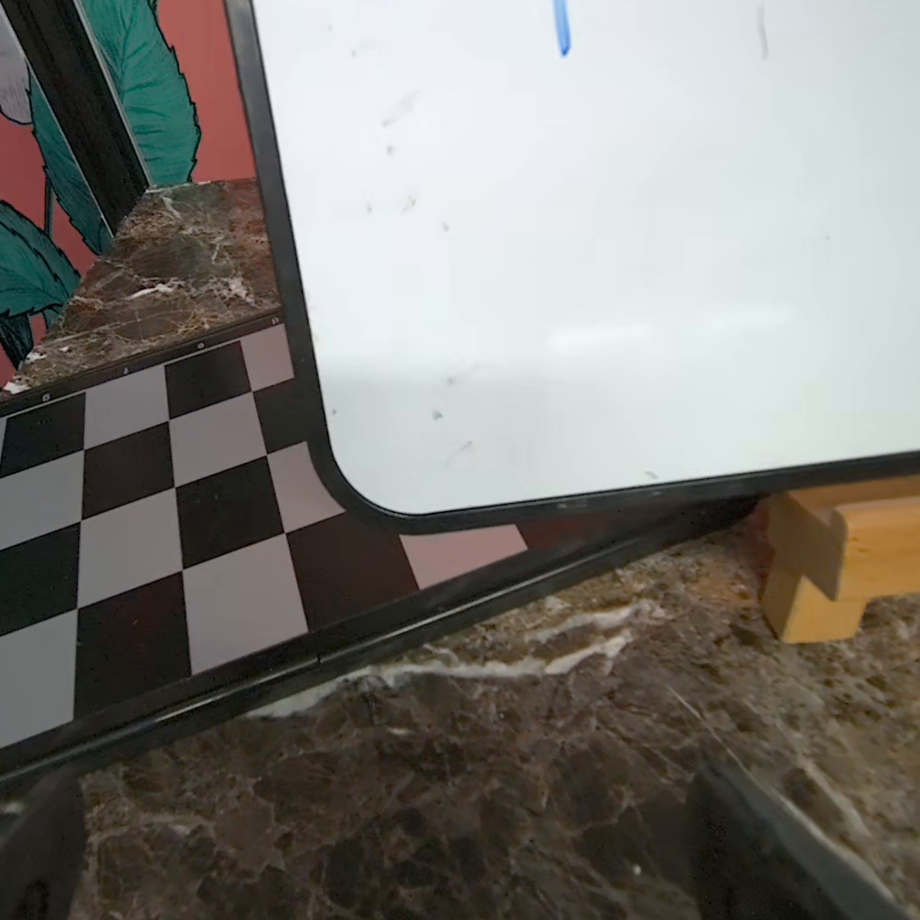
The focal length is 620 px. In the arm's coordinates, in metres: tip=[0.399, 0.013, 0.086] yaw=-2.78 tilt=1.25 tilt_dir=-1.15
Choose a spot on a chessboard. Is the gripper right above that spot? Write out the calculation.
Chessboard: pixel (81, 561)
Where the gripper would land: (422, 900)
Error right in the picture: about -0.098 m
Error up in the picture: about 0.079 m
Picture right, in the arm's axes = (cos(yaw), sin(yaw)) = (cos(-2.78), sin(-2.78)) = (-0.935, -0.354)
Picture up, in the arm's axes = (-sin(yaw), cos(yaw)) = (0.354, -0.935)
Move = error right * picture right + error up * picture up = -0.098 * (-0.935, -0.354) + 0.079 * (0.354, -0.935) = (0.120, -0.039) m
Goal = tip + move = (0.399, 0.013) + (0.120, -0.039) = (0.519, -0.026) m
Distance to move = sqrt(0.120^2 + (-0.039)^2) = 0.126 m
Lined up (within 0.02 m)? 0.126 >= 0.02, so no
